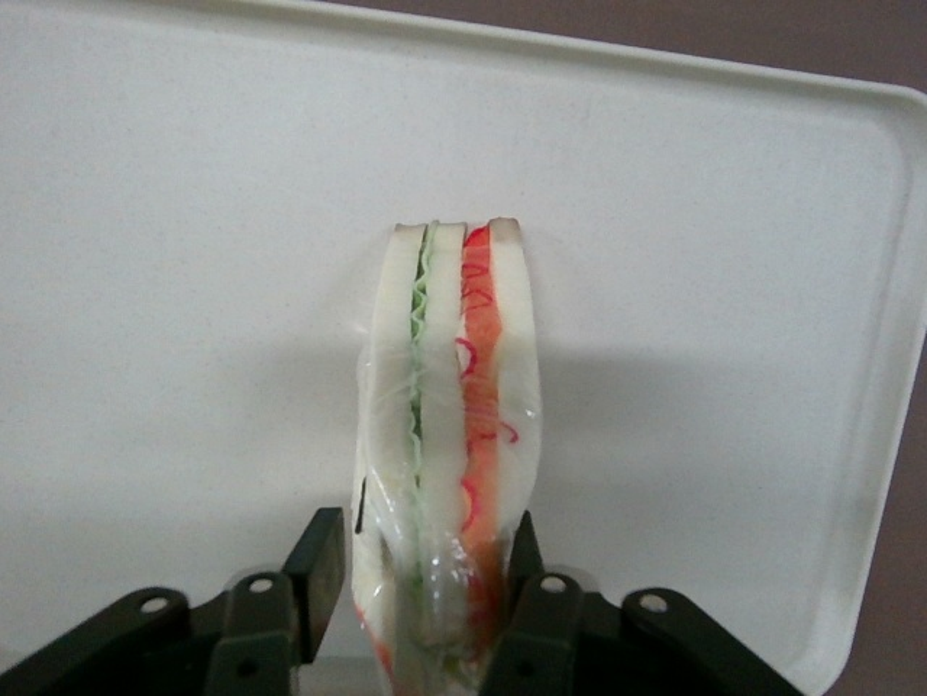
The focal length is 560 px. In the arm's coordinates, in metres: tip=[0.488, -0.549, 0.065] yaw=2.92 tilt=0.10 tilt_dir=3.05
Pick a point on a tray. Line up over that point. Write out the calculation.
Tray: pixel (213, 163)
Spot straight below the gripper: (425, 535)
Offset right in the image: about -0.069 m
Offset up in the image: about 0.114 m
Image right, in the arm's axes = (cos(yaw), sin(yaw)) = (cos(2.92), sin(2.92)) = (-0.976, 0.220)
Image up, in the arm's axes = (-sin(yaw), cos(yaw)) = (-0.220, -0.976)
Move = offset right * image right + offset up * image up = -0.069 * (-0.976, 0.220) + 0.114 * (-0.220, -0.976) = (0.042, -0.126) m
Target = tip + move = (0.488, -0.549) + (0.042, -0.126) = (0.530, -0.675) m
Length of the move = sqrt(0.042^2 + (-0.126)^2) = 0.133 m
Lined up before moving (within 0.02 m)? 0.133 >= 0.02, so no
